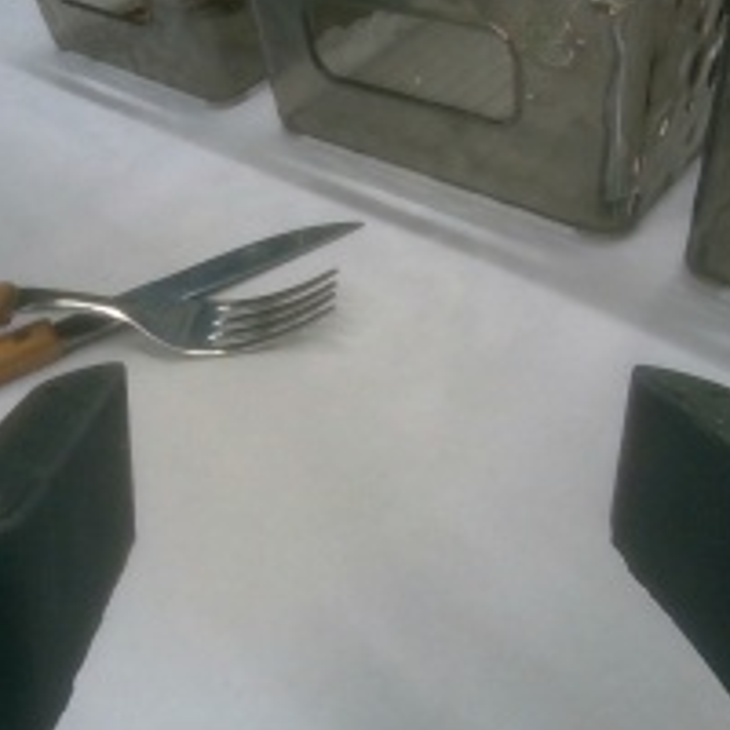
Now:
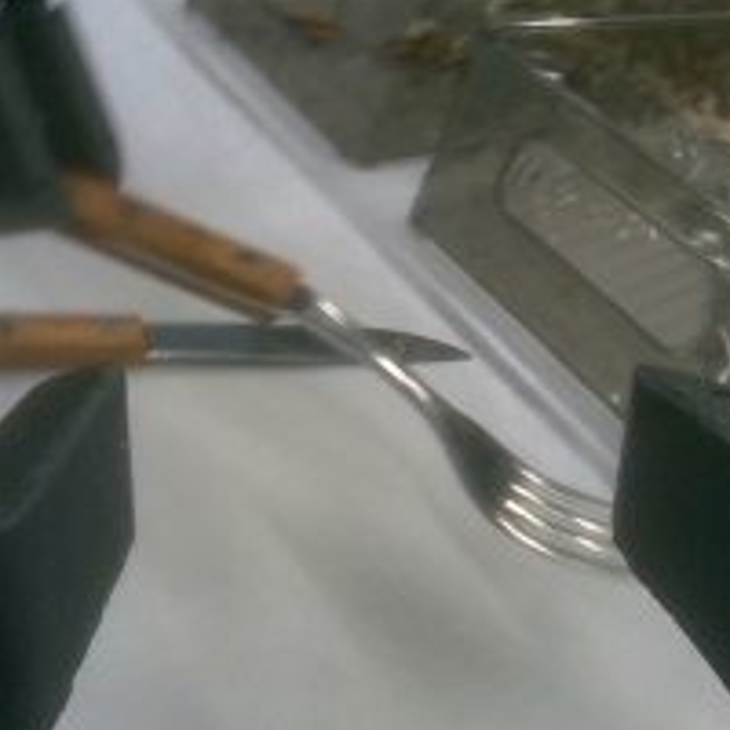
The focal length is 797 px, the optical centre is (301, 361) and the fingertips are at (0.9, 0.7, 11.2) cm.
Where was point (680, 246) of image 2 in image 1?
[460, 24]
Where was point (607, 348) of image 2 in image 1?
[466, 147]
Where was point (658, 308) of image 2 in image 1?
[480, 89]
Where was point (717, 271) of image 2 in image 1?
[495, 30]
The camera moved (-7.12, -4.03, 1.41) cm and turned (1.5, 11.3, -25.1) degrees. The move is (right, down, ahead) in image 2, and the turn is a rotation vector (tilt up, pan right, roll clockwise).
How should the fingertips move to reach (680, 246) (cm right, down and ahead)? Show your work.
Same point in image 1: (460, 24)
Lens distortion: small
Without the rotation = (460, 24) rotated by (-1.5, -11.3, 25.1) degrees = (422, 121)
Disparity in x = 422 - 680 = -258 px
Pixels from centre = 422 - 301 = 121 px
Depth = (focal length · move right - pixels from centre · move ahead) / disparity = (797 · (-7.12) - 121 · 1.41) / (-258) = (-5674.64 - 170.61) / (-258) = -5845.25 / (-258) = 22.7 cm
Right of the camera = (x - centre x) · depth / focal length = (680 - 301) · 22.7 / 797 = 10.8 cm
Down from the camera = (y - centre y) · depth / focal length = (246 - 361) · 22.7 / 797 = -3.3 cm
From the fingertips = (right, down, depth) - fingertips = (10.8, -3.3, 22.7) - (0.9, 0.7, 11.2) = (9.9, -4.0, 11.5) cm
Would closing now pinch that exact spot? no
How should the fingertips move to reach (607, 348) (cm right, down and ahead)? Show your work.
Same point in image 1: (466, 147)
Lens distortion: small
Without the rotation = (466, 147) rotated by (-1.5, -11.3, 25.1) degrees = (378, 228)
Disparity in x = 378 - 607 = -229 px
Pixels from centre = 378 - 301 = 77 px
Depth = (focal length · move right - pixels from centre · move ahead) / disparity = (797 · (-7.12) - 77 · 1.41) / (-229) = (-5674.64 - 108.57) / (-229) = -5783.21 / (-229) = 25.3 cm
Right of the camera = (x - centre x) · depth / focal length = (607 - 301) · 25.3 / 797 = 9.7 cm
Down from the camera = (y - centre y) · depth / focal length = (348 - 361) · 25.3 / 797 = -0.4 cm
From the fingertips = (right, down, depth) - fingertips = (9.7, -0.4, 25.3) - (0.9, 0.7, 11.2) = (8.8, -1.1, 14.1) cm
Would closing now pinch that exact spot? no
